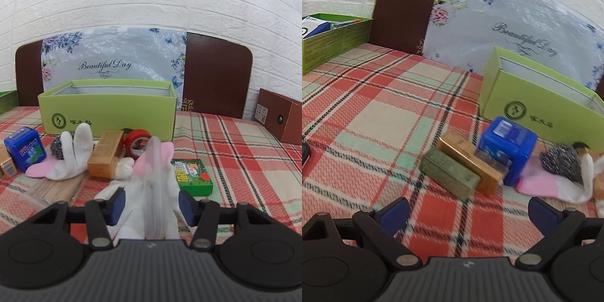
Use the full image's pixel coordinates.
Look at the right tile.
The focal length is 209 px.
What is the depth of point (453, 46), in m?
0.478
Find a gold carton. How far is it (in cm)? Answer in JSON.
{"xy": [471, 163], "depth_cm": 21.5}
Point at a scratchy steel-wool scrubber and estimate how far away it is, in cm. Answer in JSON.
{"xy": [563, 162], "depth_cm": 25.3}
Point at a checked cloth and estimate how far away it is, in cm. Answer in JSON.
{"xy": [359, 110], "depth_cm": 25.6}
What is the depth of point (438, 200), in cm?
19.8
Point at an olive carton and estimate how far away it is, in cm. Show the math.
Pixel: (448, 173)
Edge pixels: (441, 186), (457, 161)
Size in the image = sqrt((457 - 441)^2 + (186 - 161)^2) = 30 px
Physical size ≈ 3.0 cm
Depth = focal length * physical size / size in the image = 209 * 3.0 / 30 = 20.9 cm
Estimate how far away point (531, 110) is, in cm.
31.8
